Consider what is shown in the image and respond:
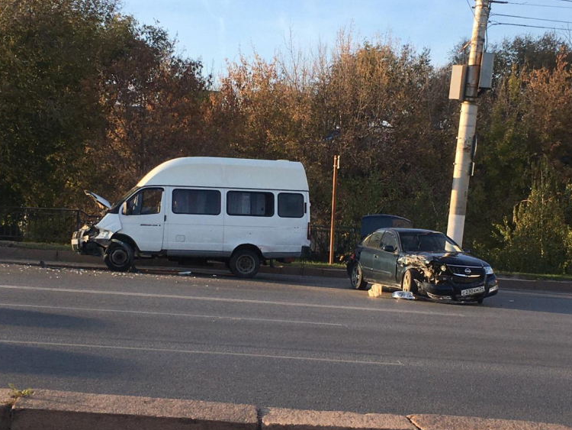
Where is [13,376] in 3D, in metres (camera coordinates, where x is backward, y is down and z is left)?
(-6.47, 1.48, 2.49)

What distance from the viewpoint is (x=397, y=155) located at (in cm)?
3073

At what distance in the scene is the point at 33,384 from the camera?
20.4 feet

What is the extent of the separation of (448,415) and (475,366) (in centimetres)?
233

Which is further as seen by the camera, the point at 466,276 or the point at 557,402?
the point at 466,276

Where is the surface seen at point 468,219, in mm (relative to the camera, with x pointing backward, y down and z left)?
(-32557, 210, -8407)

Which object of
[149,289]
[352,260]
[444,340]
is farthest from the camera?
[352,260]

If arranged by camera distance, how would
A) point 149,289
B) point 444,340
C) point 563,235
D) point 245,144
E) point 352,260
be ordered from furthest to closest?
1. point 245,144
2. point 563,235
3. point 352,260
4. point 149,289
5. point 444,340

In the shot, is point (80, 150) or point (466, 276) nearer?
point (466, 276)

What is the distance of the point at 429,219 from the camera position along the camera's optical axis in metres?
25.9

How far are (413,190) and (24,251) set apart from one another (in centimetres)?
1687

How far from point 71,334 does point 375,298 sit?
727 centimetres

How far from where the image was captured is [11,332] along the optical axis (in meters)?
8.43

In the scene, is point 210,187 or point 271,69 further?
point 271,69

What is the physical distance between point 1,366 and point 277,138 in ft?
74.5

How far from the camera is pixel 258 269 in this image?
17.1 metres

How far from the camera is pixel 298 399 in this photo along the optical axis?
20.3ft

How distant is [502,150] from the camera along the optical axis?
31.9 meters

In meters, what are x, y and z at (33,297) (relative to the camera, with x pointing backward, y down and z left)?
(-11.28, 1.31, 4.01)

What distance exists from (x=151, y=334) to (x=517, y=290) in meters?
12.1

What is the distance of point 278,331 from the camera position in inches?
375

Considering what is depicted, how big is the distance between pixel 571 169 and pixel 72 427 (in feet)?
102

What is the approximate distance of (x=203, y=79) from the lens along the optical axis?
23847mm
